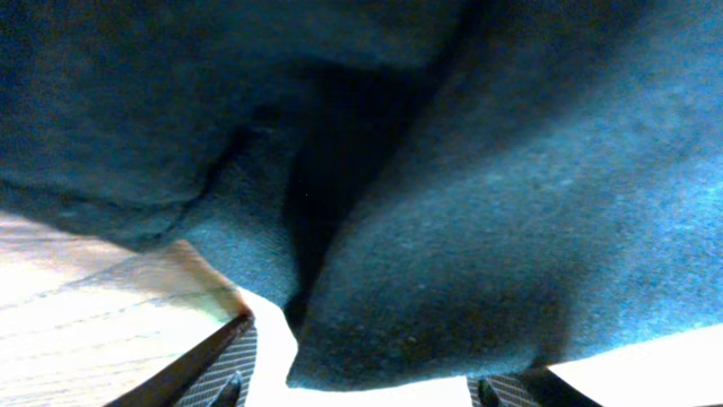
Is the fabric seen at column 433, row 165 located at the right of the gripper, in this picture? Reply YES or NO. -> YES
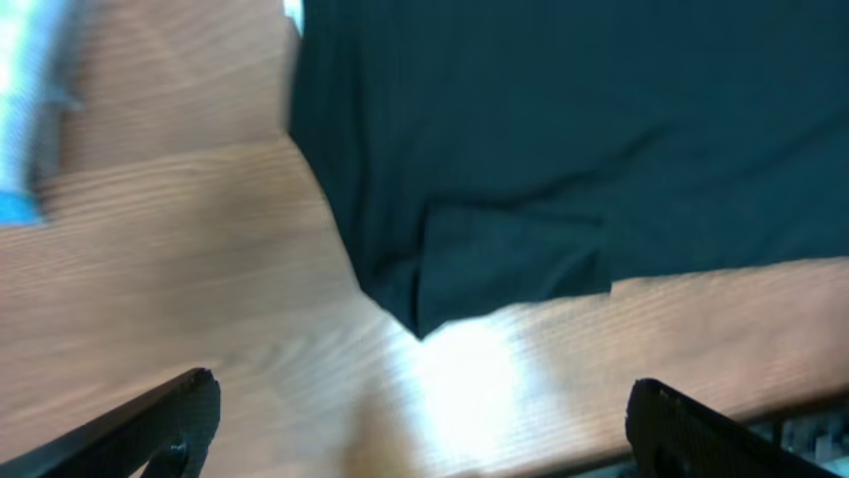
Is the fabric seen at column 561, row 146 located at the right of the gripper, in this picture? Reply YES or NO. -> YES
